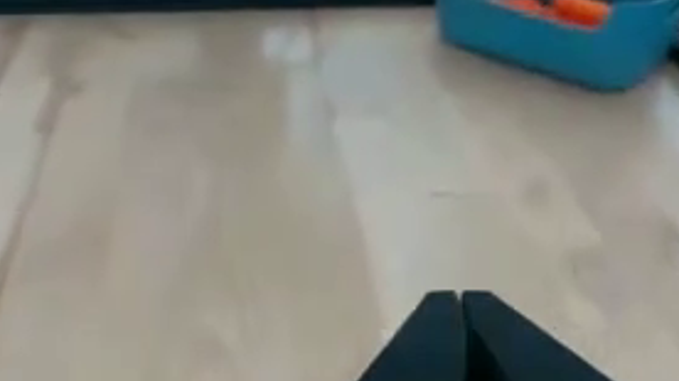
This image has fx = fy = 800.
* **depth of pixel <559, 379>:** 3.0 inches.
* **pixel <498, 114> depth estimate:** 22.4 inches.
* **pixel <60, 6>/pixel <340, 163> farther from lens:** Pixel <60, 6>.
